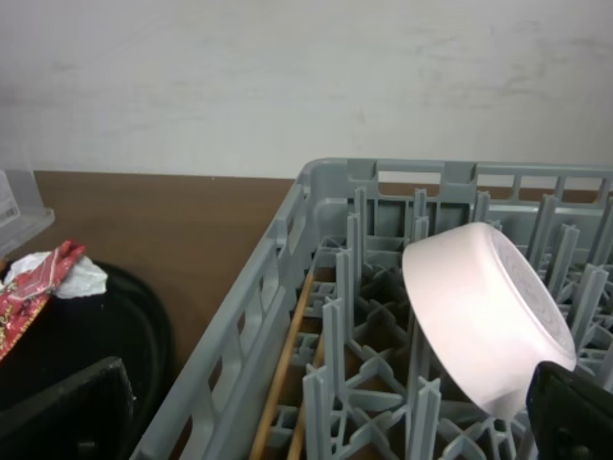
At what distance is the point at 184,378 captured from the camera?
0.19 m

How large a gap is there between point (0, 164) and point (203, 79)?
276mm

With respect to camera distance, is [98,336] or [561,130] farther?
[561,130]

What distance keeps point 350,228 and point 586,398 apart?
0.854ft

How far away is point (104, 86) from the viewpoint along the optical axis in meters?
0.65

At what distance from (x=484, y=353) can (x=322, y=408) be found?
86mm

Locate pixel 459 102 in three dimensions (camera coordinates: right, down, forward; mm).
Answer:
(205, -171, 546)

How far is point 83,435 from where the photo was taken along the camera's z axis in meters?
0.08

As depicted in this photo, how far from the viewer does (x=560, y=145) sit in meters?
0.54

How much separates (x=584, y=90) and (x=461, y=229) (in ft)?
1.33

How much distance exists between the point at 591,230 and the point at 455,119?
0.25m

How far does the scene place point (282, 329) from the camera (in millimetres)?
312

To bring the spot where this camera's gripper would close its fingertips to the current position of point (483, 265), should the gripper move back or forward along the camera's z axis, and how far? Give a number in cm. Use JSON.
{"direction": "forward", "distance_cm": 12.2}

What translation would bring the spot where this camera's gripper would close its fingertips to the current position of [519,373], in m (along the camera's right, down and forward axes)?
(0.103, 0.038, 0.108)

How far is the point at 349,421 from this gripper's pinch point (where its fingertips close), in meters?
0.19

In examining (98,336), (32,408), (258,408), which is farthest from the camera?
(98,336)

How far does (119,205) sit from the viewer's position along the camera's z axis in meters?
0.60

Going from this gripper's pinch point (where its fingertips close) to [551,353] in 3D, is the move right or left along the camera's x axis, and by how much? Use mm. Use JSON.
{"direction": "right", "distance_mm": 118}

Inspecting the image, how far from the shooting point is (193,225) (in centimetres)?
54.1

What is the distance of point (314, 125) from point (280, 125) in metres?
0.05

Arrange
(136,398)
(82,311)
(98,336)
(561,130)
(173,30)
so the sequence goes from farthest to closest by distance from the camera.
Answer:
(173,30) → (561,130) → (82,311) → (98,336) → (136,398)

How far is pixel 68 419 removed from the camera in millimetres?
75

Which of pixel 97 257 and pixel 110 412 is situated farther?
pixel 97 257

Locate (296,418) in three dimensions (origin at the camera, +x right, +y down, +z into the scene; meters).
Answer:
(-0.006, 0.119, 0.263)

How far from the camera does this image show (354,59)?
1.802 ft

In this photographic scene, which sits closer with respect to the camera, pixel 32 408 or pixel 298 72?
pixel 32 408

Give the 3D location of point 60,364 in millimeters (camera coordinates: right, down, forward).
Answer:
(-197, 108, 338)
